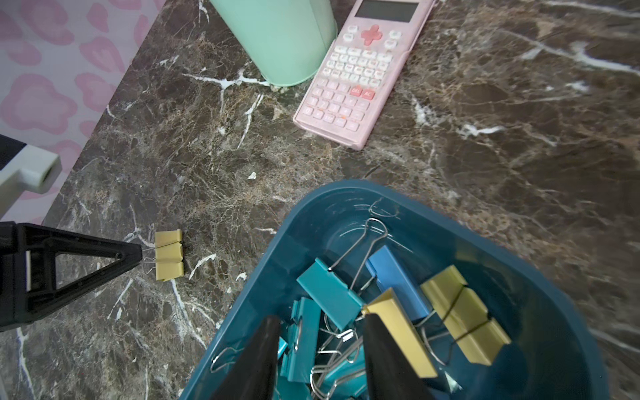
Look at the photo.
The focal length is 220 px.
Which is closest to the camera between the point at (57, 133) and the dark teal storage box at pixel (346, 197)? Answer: The dark teal storage box at pixel (346, 197).
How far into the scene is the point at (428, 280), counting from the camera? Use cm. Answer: 15.9 centimeters.
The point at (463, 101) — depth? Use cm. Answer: 19.6 centimeters.
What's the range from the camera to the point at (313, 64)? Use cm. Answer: 25.1 centimeters.
